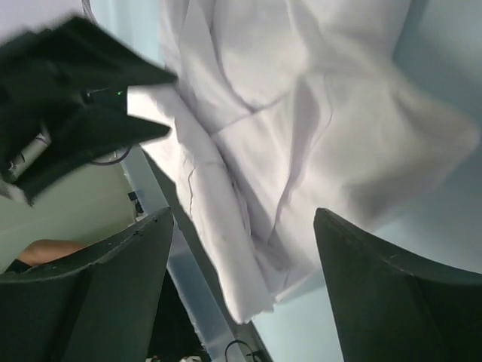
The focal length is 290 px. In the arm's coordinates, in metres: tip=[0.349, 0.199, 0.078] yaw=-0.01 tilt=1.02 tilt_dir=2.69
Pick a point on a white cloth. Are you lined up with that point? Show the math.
White cloth: pixel (294, 115)
Where the gripper would land if lowered vertically: (314, 182)
Offset right in the picture ≈ -0.017 m
Offset up in the picture ≈ 0.038 m
Picture right, in the arm's axes = (cos(yaw), sin(yaw)) = (cos(-0.01), sin(-0.01)) = (1.000, -0.010)
Picture up, in the arm's axes = (-sin(yaw), cos(yaw)) = (0.010, 1.000)
Move = offset right · picture right + offset up · picture up = -0.017 · (1.000, -0.010) + 0.038 · (0.010, 1.000) = (-0.017, 0.038) m
New position = tip + move = (0.349, 0.199) + (-0.017, 0.038) = (0.332, 0.237) m
Distance to move = √((-0.017)² + 0.038²) = 0.042 m
Lined up (within 0.02 m)? 0.042 ≥ 0.02, so no
